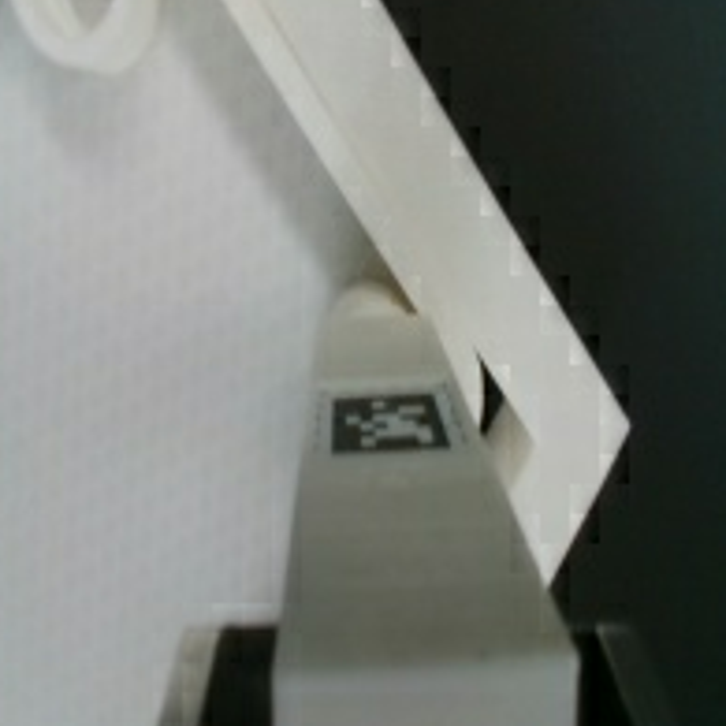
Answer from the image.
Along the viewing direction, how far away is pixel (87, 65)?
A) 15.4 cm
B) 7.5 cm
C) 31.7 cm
A) 15.4 cm
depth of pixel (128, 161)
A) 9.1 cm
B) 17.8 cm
B) 17.8 cm
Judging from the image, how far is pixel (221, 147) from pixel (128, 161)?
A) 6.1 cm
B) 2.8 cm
B) 2.8 cm
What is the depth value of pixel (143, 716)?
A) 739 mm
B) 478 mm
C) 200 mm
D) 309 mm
C) 200 mm
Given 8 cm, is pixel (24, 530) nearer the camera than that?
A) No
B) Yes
A) No
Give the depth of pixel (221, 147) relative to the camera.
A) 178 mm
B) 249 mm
A) 178 mm
